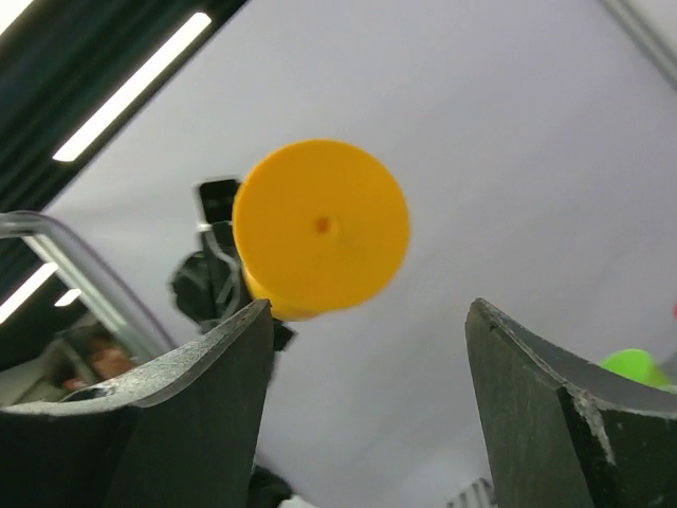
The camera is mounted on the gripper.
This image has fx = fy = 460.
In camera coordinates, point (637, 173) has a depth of 0.754 metres.
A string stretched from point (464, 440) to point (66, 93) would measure 2.518 metres.
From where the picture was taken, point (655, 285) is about 0.768 metres away.
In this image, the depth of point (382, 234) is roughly 0.197 metres.
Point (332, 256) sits 0.195 metres from the camera.
